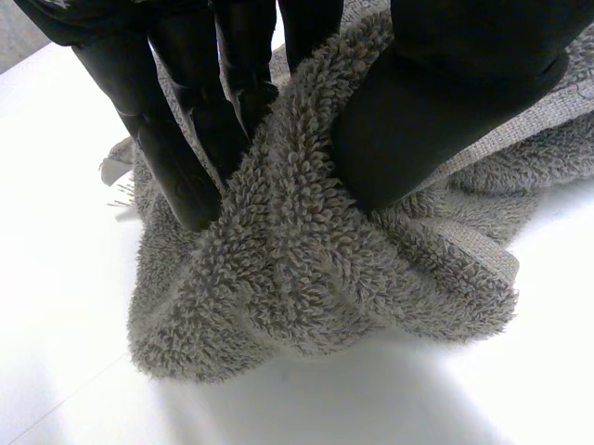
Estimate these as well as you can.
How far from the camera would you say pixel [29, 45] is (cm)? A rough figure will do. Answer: I'd estimate 52 centimetres.
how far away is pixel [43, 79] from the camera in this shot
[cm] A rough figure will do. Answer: I'd say 48 centimetres.
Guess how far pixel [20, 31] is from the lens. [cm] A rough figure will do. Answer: Depth: 50 centimetres.
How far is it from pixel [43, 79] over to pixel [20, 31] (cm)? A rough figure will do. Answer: About 10 centimetres.
